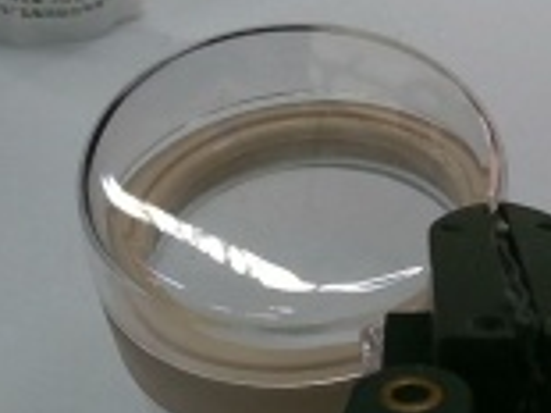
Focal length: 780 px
depth of the surface at <154, 329> - 0.132 meters
depth reading for the surface at <58, 211> - 0.315 meters
the surface at <311, 72>/the surface at <197, 361> closer to camera - the surface at <197, 361>
the surface at <19, 1> camera distance - 0.398 meters
sensor-to-surface at <51, 336> distance - 0.266 meters
the surface at <147, 108> camera range - 0.173 meters
